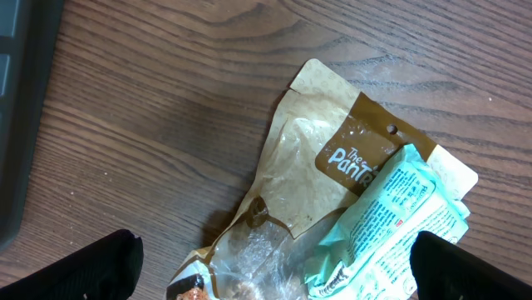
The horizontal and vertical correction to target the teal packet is six centimetres right and seven centimetres down.
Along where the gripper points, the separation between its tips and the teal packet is five centimetres.
